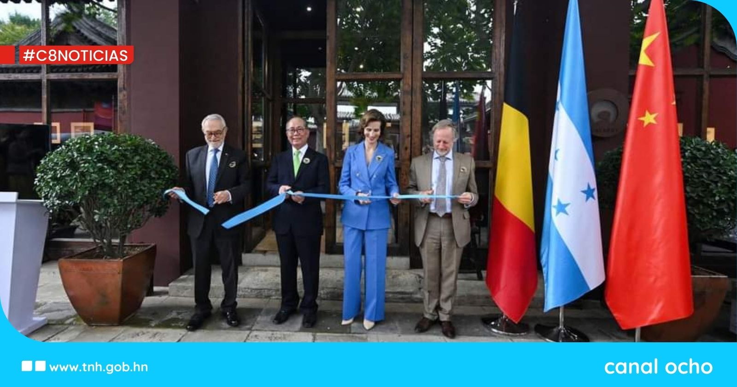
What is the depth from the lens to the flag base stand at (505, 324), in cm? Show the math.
Edge pixels: (481, 318), (528, 332)
Real span across the line of sight ≈ 39.9 cm
Span in the image = √((528 − 481)² + (332 − 318)²) = 49 px
Focal length ≈ 360 px
Depth = focal length × real span ÷ span in the image = 360 × 39.9 ÷ 49 = 293.1 cm
